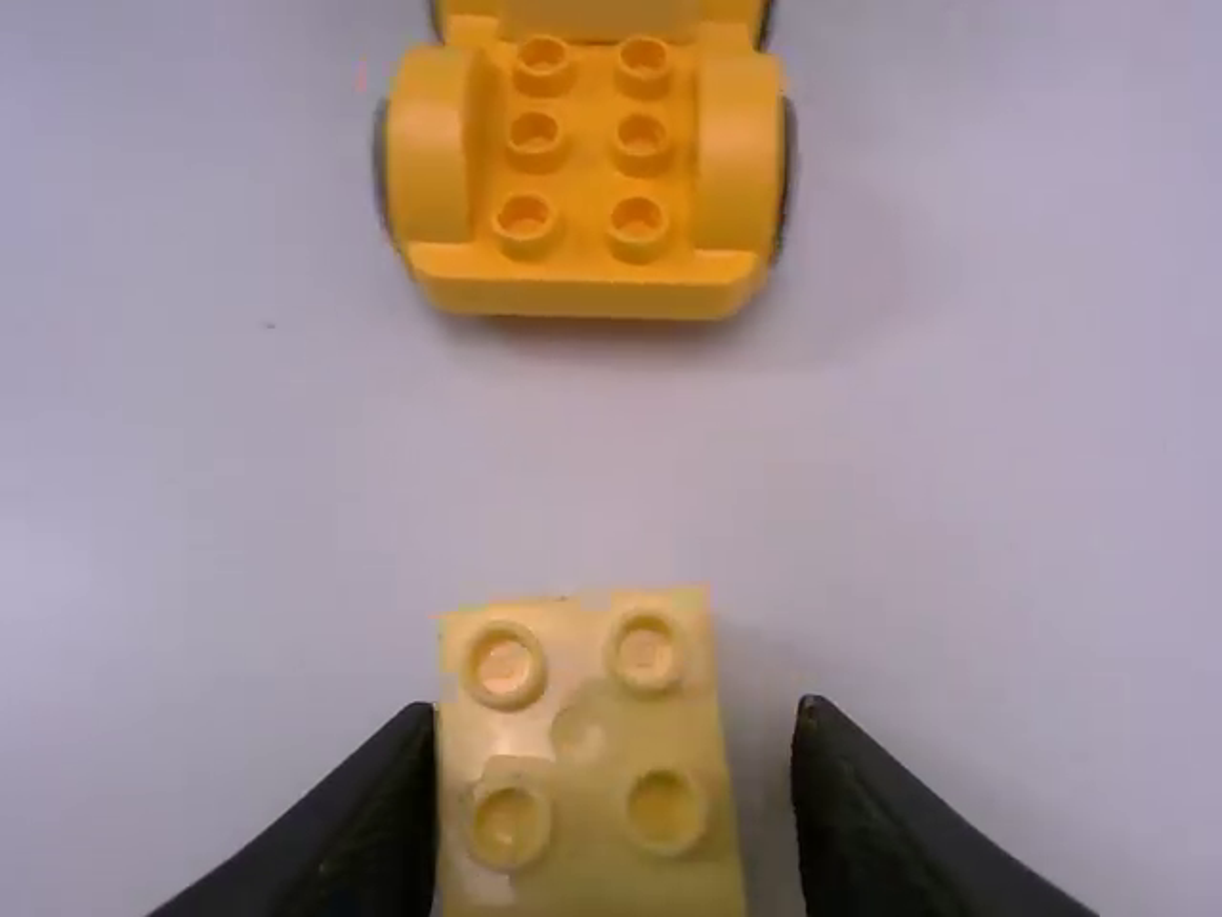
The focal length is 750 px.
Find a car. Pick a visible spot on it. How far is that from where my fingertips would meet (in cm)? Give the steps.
Where the fingertips would meet: at (618, 742), depth ≈ 9.5 cm
Car: at (583, 182), depth ≈ 11.1 cm
Forward = object depth - fingertip depth = 11.1 - 9.5 = 1.6 cm
Right of the fingertips ≈ -0.5 cm
Down from the fingertips ≈ -7.7 cm
Straight-line distance = √(forward² + right² + down²) = √(1.6² + (-0.5)² + (-7.7)²) = 7.9 cm
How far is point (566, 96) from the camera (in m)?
0.117
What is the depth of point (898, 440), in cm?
11.7
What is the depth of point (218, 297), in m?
0.129
